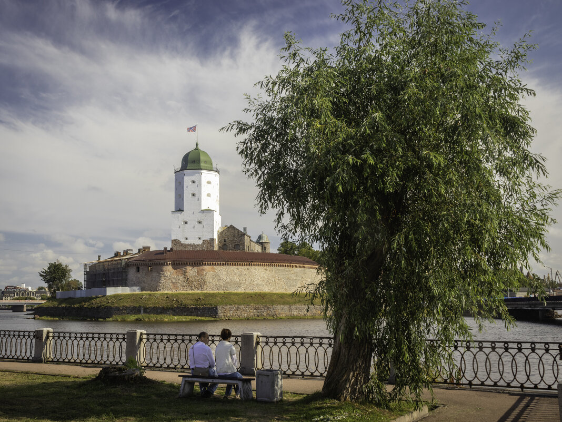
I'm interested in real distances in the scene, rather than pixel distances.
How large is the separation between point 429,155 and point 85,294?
68.3m

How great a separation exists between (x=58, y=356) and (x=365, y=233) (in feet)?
61.6

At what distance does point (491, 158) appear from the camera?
28.9 ft

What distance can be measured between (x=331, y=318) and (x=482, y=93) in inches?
195

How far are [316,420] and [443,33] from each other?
7.11 metres

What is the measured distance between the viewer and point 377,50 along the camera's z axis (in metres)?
9.30

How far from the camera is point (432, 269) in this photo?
320 inches

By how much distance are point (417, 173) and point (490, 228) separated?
4.88 ft

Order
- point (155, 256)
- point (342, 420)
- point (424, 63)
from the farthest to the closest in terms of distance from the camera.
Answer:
1. point (155, 256)
2. point (424, 63)
3. point (342, 420)

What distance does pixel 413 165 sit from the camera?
27.2 ft

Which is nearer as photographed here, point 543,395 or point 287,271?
point 543,395

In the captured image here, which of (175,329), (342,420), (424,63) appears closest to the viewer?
(342,420)

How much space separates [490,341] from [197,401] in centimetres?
581

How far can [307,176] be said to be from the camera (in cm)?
865

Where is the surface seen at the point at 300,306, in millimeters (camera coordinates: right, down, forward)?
(2438, 12089, 62281)

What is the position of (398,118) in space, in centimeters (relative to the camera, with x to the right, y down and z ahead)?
(207, -163, 868)

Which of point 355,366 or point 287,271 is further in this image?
point 287,271

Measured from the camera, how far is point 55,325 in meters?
49.2

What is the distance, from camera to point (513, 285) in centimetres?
862

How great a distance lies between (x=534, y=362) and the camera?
63.5 feet

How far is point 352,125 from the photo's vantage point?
892 centimetres

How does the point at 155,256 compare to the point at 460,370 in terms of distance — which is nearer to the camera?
the point at 460,370

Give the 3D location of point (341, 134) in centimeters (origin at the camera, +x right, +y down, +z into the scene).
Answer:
(102, -129, 826)
